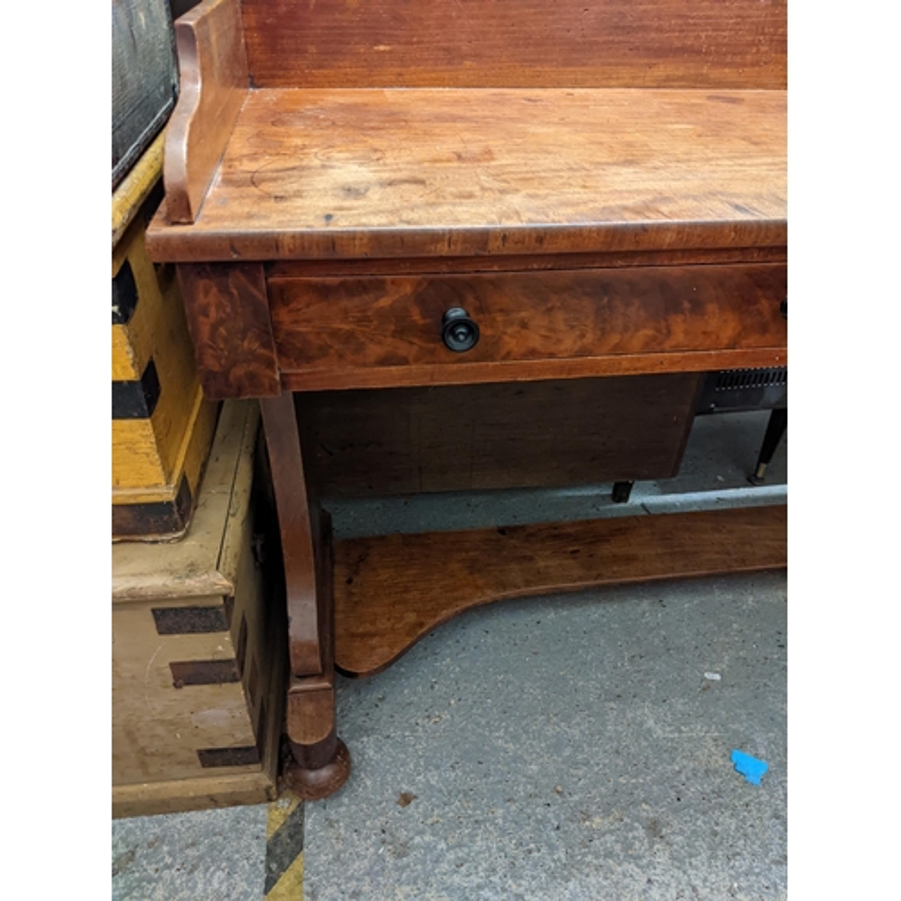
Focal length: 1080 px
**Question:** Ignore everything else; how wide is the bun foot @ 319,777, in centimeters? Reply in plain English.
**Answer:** The breadth of the bun foot @ 319,777 is about 8.6 cm.

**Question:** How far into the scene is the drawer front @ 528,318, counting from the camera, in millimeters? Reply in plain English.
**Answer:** Measured from the camera, the drawer front @ 528,318 is 1102 mm away.

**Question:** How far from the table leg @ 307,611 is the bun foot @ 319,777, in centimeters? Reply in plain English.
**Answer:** Going straight from the bun foot @ 319,777 to the table leg @ 307,611 covers 22.2 cm.

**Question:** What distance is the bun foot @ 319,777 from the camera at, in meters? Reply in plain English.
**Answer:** From the lens, the bun foot @ 319,777 is about 1.425 m away.

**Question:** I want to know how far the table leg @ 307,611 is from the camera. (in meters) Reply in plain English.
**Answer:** In this image, the depth of the table leg @ 307,611 is roughly 1.414 m.

